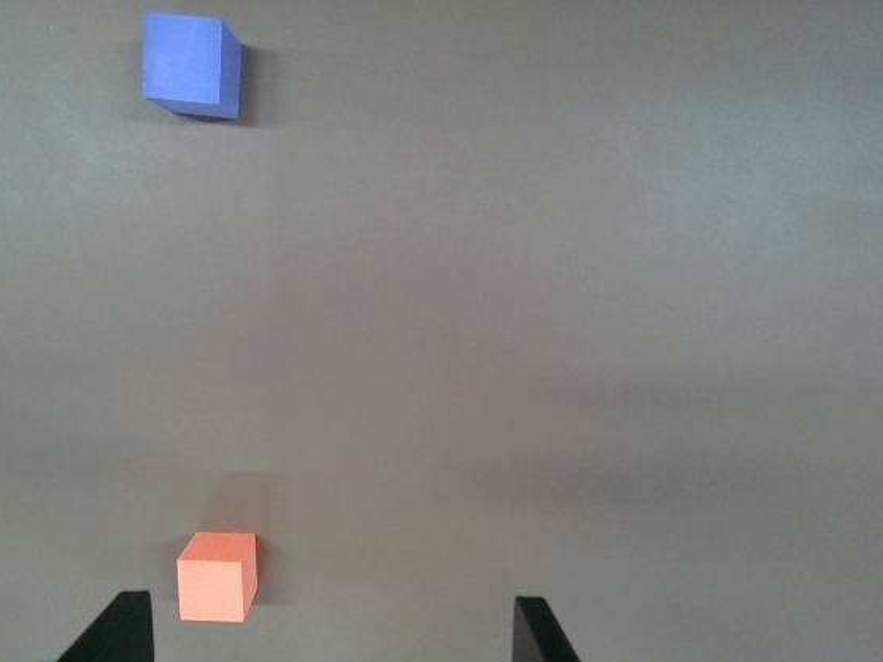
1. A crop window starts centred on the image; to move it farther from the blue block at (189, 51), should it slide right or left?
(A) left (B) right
B
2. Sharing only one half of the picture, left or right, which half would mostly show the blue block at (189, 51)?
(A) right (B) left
B
